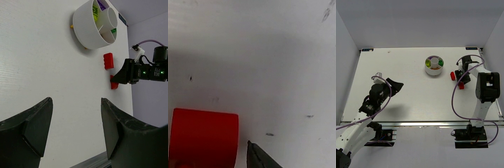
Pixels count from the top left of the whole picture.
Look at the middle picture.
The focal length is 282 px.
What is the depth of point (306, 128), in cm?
14.4
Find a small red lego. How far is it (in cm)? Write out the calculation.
Pixel: (202, 149)
Endpoints: (168, 155), (235, 161)
Size in pixels = √((235 - 168)² + (161 - 155)²) = 67 px
Real size ≈ 3.1 cm
Depth = focal length · real size / size in pixels = 282 · 3.1 / 67 = 13.0 cm
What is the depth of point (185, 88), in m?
0.129
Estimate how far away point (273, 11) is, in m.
0.108
